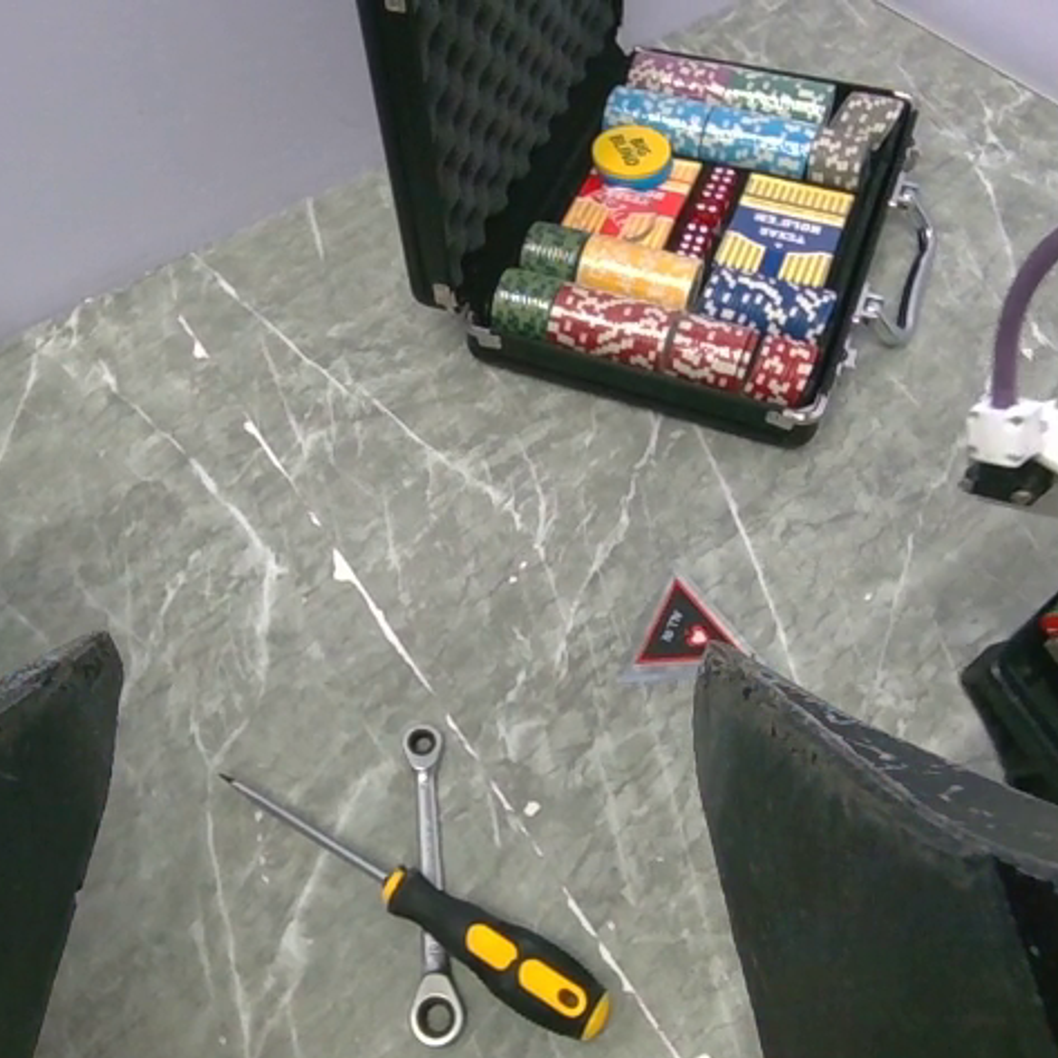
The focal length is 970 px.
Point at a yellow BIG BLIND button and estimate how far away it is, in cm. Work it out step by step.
Position in the image: (627, 146)
Endpoints: (593, 157), (672, 157)
Size in the image = 672 - 593 = 79 px
Physical size: about 5.1 cm
Depth = focal length * physical size / size in the image = 970 * 5.1 / 79 = 62.6 cm
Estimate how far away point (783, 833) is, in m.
0.108
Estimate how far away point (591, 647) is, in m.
0.485
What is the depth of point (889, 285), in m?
0.597
